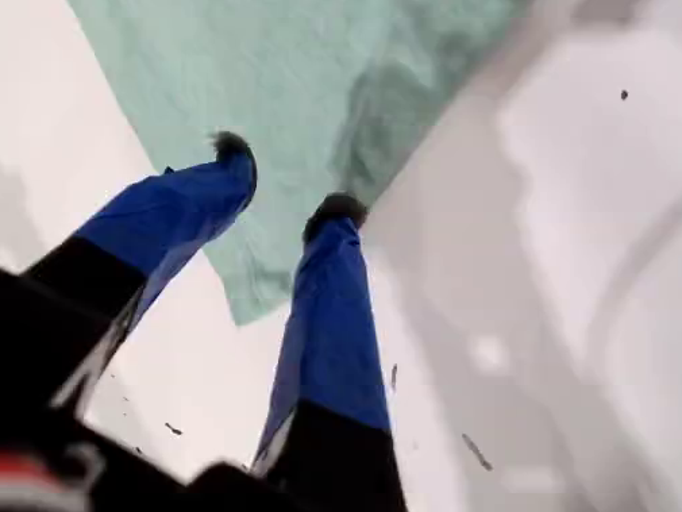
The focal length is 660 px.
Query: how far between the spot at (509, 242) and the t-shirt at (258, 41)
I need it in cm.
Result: 13.2 cm
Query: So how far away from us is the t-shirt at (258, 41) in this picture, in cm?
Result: 27.6 cm
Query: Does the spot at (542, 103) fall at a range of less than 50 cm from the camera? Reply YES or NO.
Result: YES
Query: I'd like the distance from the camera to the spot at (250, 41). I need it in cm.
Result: 27.9 cm
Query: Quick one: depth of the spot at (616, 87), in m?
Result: 0.223 m
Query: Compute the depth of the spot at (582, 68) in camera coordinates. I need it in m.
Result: 0.226 m
